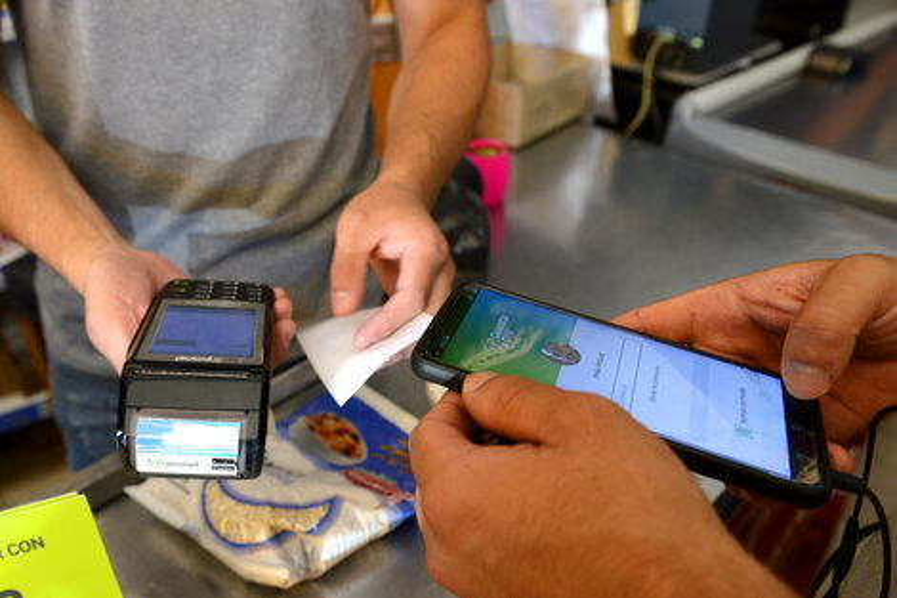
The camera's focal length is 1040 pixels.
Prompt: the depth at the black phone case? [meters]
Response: I'd say 0.342 m.

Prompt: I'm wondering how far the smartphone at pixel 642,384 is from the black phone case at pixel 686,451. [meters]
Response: The distance is about 0.032 m.

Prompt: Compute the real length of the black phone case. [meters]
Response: 0.141 m.

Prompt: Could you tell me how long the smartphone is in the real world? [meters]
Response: That's around 0.145 m.

